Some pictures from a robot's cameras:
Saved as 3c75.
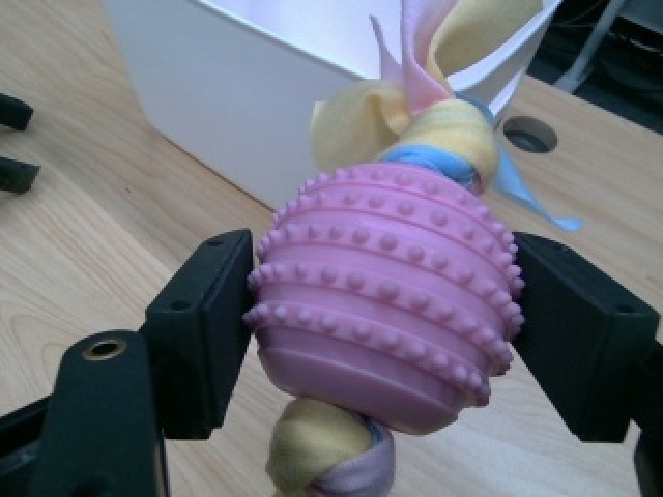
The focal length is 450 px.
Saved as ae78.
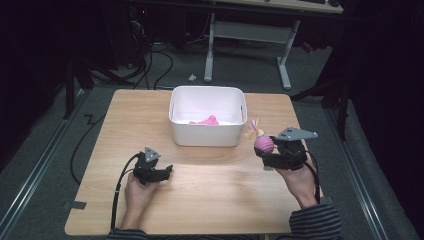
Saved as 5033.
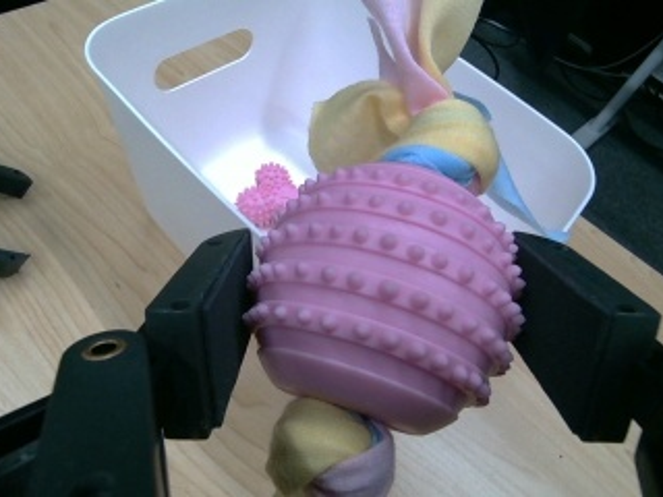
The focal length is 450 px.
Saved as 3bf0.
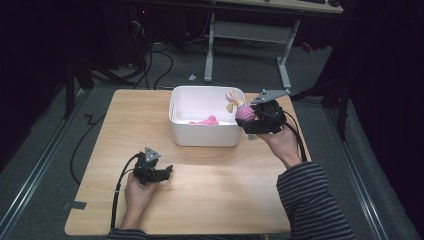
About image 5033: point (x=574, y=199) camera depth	0.244 m
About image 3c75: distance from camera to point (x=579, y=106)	0.426 m
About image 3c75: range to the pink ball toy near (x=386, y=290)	0.074 m
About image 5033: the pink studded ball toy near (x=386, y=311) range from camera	0.075 m
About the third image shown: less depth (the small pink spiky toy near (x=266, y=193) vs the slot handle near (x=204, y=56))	The small pink spiky toy
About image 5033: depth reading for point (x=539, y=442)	0.308 m
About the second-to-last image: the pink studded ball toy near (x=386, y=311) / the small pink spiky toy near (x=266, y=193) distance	0.284 m
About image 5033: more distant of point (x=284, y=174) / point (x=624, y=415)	Point (x=284, y=174)
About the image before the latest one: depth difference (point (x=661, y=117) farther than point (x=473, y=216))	1.547 m
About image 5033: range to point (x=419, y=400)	0.075 m
